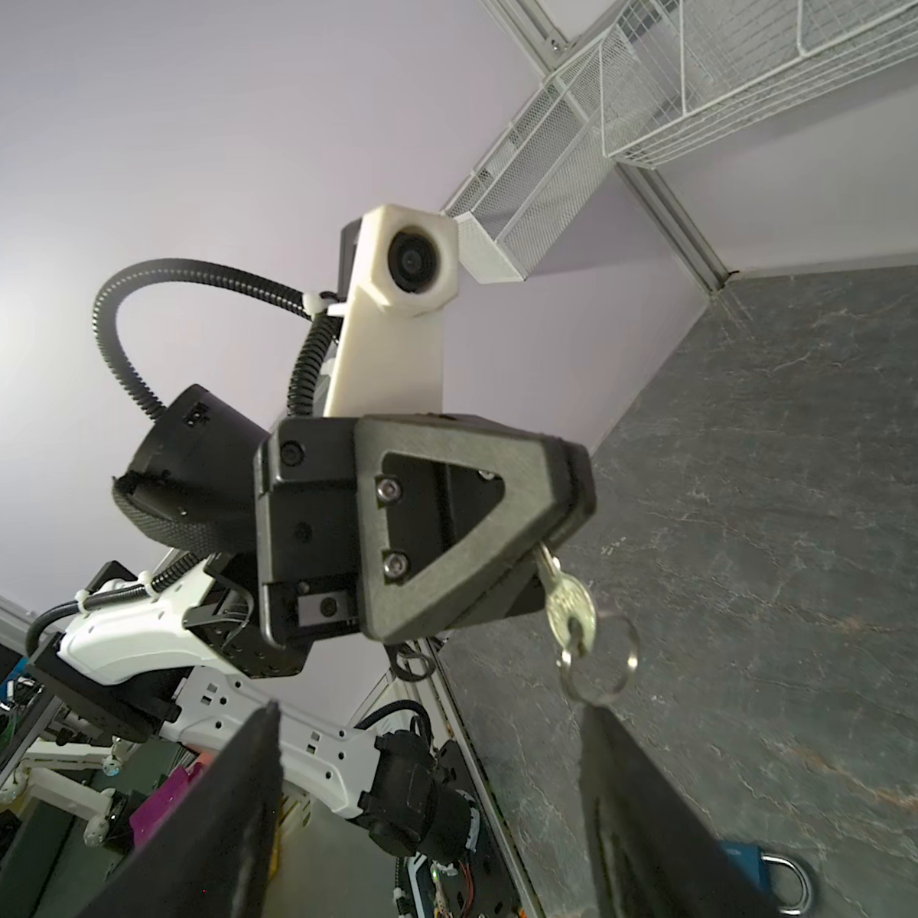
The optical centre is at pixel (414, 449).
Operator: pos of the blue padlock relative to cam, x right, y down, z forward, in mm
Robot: (230, 268, 354)
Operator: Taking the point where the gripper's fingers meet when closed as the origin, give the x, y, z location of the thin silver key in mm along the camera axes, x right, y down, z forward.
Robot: (31, -19, 18)
